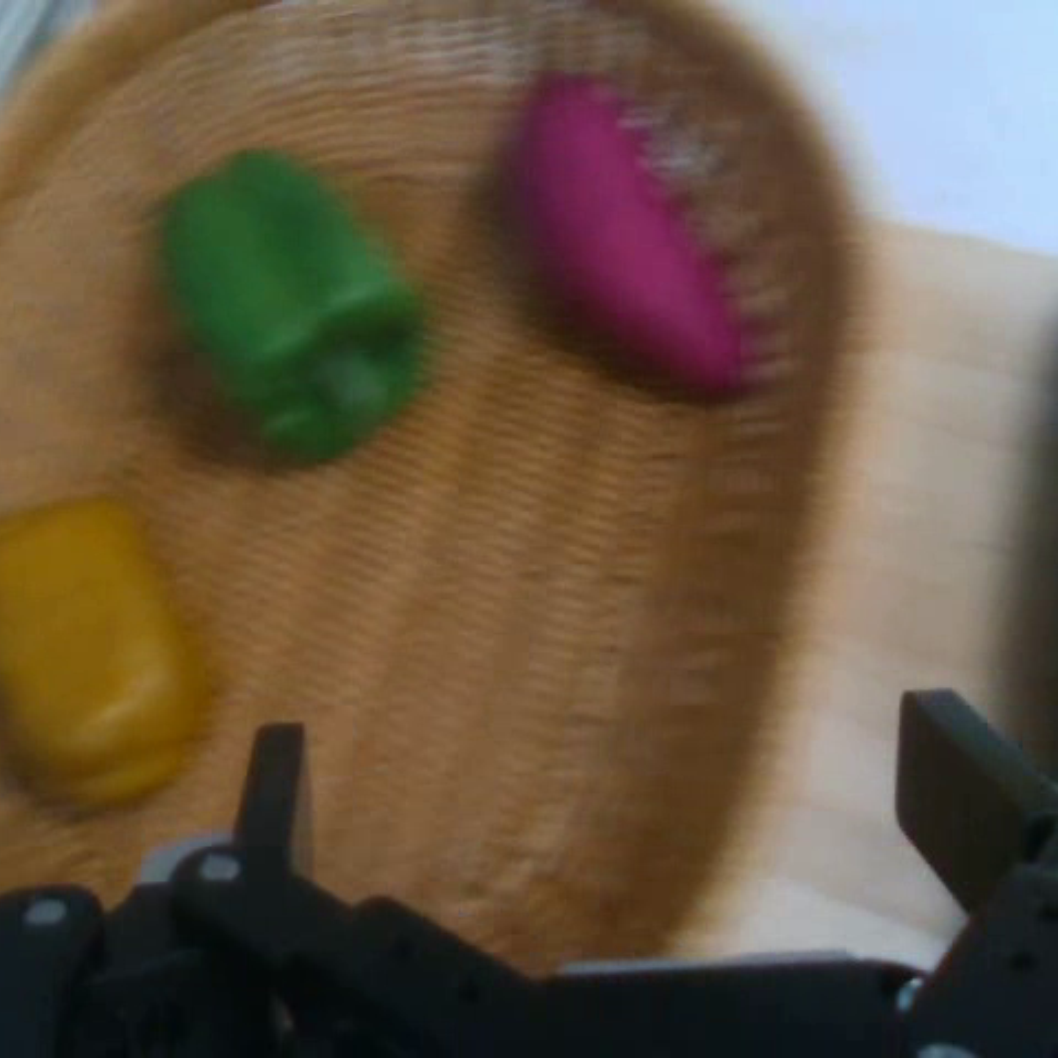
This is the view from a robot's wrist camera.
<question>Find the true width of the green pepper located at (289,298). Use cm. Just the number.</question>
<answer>5.9</answer>
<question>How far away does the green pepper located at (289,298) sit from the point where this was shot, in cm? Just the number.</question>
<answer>36.5</answer>
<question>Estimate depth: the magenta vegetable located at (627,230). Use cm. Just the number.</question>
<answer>38.7</answer>
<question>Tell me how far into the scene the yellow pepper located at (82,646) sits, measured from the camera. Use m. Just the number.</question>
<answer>0.355</answer>
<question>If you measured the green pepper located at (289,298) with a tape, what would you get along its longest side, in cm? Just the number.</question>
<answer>8.9</answer>
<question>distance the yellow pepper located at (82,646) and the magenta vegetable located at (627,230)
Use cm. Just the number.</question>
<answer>19.4</answer>
